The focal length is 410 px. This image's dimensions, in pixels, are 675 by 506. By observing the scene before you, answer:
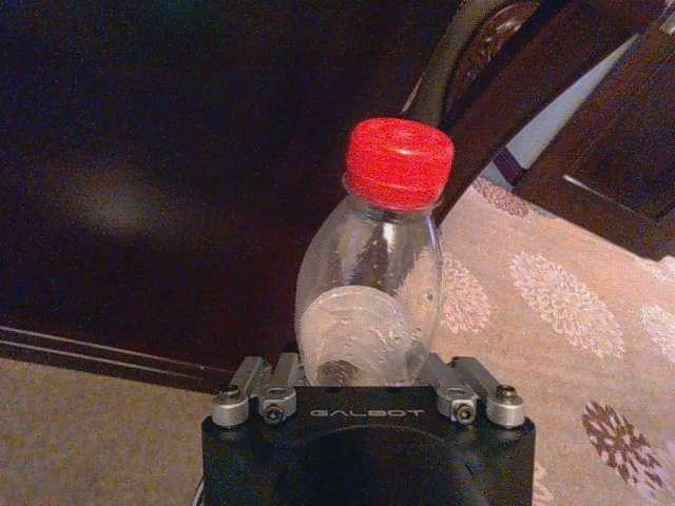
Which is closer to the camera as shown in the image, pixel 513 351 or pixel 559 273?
pixel 513 351

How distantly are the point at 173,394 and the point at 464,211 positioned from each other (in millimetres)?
1433

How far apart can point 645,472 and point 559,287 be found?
711 millimetres

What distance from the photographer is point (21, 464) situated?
69.7 cm

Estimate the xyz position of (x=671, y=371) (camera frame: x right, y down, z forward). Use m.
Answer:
(1.279, 0.445, 1.537)

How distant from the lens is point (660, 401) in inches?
54.20

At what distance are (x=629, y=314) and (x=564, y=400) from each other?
79.4 centimetres

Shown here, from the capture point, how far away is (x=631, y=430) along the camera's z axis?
121.8 centimetres

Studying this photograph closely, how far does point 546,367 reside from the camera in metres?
1.27

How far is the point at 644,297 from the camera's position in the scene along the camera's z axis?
1.90m

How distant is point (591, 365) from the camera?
1367 millimetres

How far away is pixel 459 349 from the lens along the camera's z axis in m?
1.18

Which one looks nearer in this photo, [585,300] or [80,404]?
[80,404]

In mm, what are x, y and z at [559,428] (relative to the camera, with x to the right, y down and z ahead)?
(619, 476, 1109)

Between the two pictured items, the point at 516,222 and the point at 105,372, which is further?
the point at 516,222

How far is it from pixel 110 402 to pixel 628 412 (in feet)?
4.77

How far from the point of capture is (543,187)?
214.0 cm
